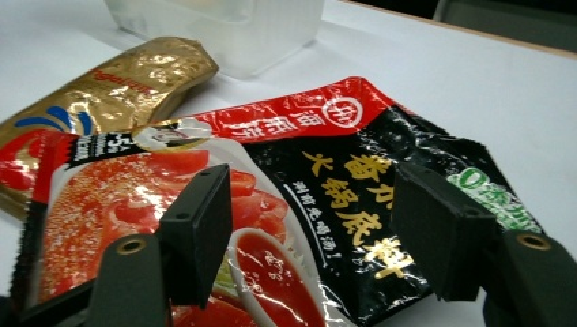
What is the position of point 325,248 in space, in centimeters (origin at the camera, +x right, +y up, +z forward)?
(1.6, -3.5, 12.2)

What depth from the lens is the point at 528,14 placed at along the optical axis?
1303mm

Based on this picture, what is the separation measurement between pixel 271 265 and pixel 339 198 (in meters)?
0.050

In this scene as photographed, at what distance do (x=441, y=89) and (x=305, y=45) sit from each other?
145 mm

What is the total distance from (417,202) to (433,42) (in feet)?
1.045

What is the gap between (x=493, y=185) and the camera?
14.0 cm

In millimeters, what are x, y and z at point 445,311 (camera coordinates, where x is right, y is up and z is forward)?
(71, -67, 133)

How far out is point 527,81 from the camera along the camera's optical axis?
27.9 centimetres

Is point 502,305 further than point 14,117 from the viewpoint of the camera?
No

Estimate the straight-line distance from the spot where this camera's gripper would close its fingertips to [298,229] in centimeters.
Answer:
2.5

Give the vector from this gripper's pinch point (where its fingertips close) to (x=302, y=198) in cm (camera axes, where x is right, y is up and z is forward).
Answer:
(-0.2, -1.0, 2.5)

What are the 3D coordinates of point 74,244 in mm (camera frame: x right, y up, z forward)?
(-76, -29, 105)

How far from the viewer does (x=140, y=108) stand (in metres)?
0.197

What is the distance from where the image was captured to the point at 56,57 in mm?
297

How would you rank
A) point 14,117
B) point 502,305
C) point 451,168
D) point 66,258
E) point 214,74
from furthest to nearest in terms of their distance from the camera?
point 214,74
point 14,117
point 451,168
point 66,258
point 502,305

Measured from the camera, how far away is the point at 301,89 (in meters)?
0.259

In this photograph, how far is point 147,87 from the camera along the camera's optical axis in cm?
20.8

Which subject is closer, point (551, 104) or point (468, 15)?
point (551, 104)

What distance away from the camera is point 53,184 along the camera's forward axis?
127 millimetres

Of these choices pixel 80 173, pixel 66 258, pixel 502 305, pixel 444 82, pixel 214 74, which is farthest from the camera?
pixel 444 82

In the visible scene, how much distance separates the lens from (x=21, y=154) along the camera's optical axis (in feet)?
0.520

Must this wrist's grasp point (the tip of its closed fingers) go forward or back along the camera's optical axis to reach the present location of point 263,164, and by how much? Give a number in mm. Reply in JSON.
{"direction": "forward", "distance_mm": 37}

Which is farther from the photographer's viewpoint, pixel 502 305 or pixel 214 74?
pixel 214 74

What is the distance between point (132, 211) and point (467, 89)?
0.931 feet

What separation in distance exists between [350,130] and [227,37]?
0.130 meters

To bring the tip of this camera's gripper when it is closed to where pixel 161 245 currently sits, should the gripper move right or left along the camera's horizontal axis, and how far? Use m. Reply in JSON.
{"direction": "left", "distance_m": 0.036}

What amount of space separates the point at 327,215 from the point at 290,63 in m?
0.201
